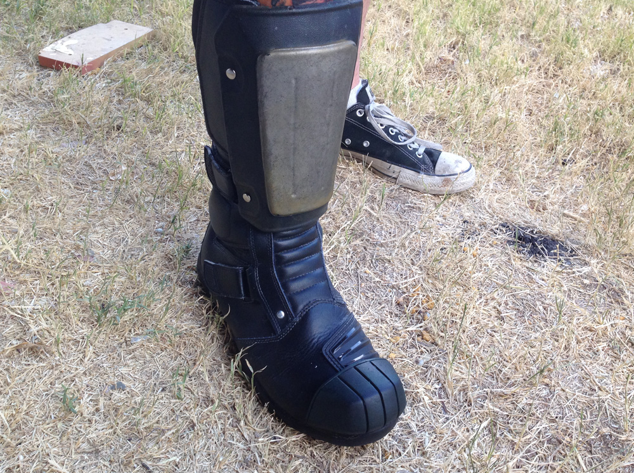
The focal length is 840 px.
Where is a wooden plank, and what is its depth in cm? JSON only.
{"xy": [93, 45], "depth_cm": 143.7}
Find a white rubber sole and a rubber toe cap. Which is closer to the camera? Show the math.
White rubber sole: pixel (417, 177), depth ≈ 125.4 cm
Rubber toe cap: pixel (359, 401), depth ≈ 89.4 cm
Compare the depths: 89.4 < 125.4
Closer: rubber toe cap
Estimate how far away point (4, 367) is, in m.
0.951
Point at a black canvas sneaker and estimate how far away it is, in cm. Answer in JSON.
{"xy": [401, 149], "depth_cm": 124.9}
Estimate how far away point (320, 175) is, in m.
0.911
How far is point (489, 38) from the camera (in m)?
1.644
